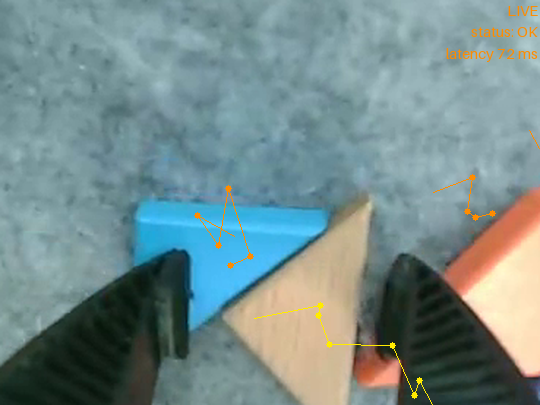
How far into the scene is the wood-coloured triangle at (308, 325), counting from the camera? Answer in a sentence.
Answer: In this image, the depth of the wood-coloured triangle at (308, 325) is roughly 0.122 m.
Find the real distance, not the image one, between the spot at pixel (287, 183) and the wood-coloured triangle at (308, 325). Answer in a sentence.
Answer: The spot at pixel (287, 183) and the wood-coloured triangle at (308, 325) are 0.026 m apart.
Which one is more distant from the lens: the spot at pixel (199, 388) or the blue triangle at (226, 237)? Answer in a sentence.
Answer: Checking the spot at pixel (199, 388) against the blue triangle at (226, 237), the farther from the camera turns out to be the spot at pixel (199, 388).
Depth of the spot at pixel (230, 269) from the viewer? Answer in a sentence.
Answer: From the viewpoint of this photo, the spot at pixel (230, 269) is 0.119 m away.
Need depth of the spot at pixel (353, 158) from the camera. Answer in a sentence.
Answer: The distance between the camera and the spot at pixel (353, 158) comes out to 0.120 m.
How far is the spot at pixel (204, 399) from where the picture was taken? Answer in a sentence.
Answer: The distance between the camera and the spot at pixel (204, 399) comes out to 0.139 m.
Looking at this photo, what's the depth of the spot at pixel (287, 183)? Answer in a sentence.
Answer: The camera is separated from the spot at pixel (287, 183) by 0.121 m.
